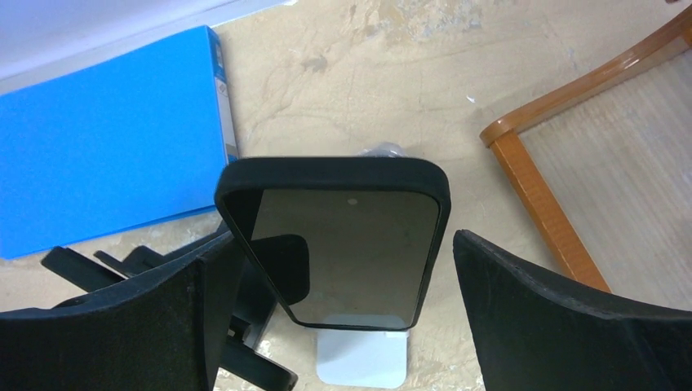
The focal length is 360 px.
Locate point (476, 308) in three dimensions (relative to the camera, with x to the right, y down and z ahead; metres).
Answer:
(0.043, 0.037, 0.124)

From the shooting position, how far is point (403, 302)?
6.97 inches

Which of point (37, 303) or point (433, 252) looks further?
point (37, 303)

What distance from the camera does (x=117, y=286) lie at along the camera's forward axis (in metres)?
0.089

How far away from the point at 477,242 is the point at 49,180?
36.7cm

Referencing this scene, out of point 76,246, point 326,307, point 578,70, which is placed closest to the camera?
point 326,307

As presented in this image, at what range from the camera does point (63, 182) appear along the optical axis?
1.012 ft

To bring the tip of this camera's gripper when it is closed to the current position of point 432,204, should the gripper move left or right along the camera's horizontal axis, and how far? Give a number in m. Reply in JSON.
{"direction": "right", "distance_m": 0.026}

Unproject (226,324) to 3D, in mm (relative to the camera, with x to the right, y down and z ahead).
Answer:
(-46, 45, 128)

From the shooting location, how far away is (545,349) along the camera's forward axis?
8.0cm

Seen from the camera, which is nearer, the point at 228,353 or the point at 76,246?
the point at 228,353

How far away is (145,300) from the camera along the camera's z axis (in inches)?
3.08

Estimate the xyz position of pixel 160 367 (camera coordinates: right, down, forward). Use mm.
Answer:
(-46, 40, 84)

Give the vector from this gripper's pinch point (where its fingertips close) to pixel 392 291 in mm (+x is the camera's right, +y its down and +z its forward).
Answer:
(20, 27, 16)

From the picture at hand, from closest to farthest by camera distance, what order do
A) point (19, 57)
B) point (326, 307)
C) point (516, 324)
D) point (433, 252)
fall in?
1. point (516, 324)
2. point (433, 252)
3. point (326, 307)
4. point (19, 57)

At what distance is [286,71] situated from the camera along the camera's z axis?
312 mm

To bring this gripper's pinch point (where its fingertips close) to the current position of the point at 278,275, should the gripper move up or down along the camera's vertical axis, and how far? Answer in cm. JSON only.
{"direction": "down", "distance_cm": 1.8}

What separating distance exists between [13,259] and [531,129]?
1.490 ft

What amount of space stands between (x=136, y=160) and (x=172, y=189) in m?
0.046

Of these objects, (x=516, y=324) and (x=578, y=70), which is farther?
(x=578, y=70)

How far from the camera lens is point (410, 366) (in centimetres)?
26.0

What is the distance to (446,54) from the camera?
0.298 metres

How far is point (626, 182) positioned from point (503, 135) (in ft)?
0.340

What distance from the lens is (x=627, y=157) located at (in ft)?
0.877

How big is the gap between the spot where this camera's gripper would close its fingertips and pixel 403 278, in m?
0.030

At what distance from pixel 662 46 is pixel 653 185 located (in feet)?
0.333

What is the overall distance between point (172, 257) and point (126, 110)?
19.3cm
